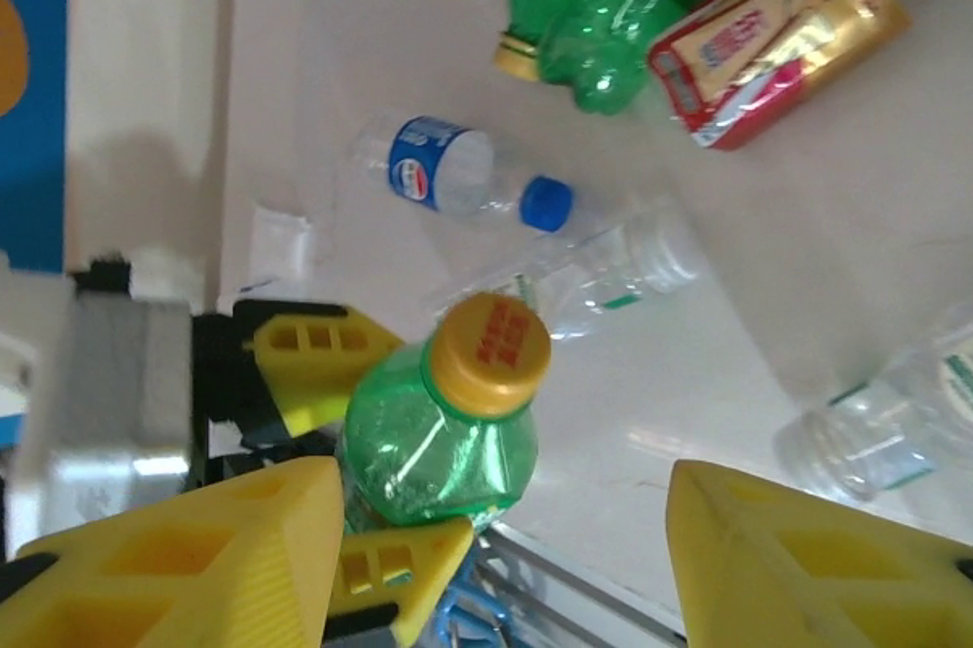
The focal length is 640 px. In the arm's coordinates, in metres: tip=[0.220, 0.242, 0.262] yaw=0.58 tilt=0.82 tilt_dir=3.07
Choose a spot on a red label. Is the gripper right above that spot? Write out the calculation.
Red label: at (775, 26)
Going straight down, the gripper lands at: (862, 336)
Gap right in the image ~ -0.020 m
Gap up in the image ~ 0.125 m
Image right, in the arm's axes = (cos(yaw), sin(yaw)) = (cos(0.58), sin(0.58)) = (0.836, 0.548)
Image up, in the arm's axes = (-sin(yaw), cos(yaw)) = (-0.548, 0.836)
Move = gap right * image right + gap up * image up = -0.020 * (0.836, 0.548) + 0.125 * (-0.548, 0.836) = (-0.085, 0.094) m
Target = tip + move = (0.220, 0.242) + (-0.085, 0.094) = (0.135, 0.336) m
Length of the move = sqrt((-0.085)**2 + 0.094**2) = 0.127 m
Lined up (within 0.02 m)? 0.127 >= 0.02, so no
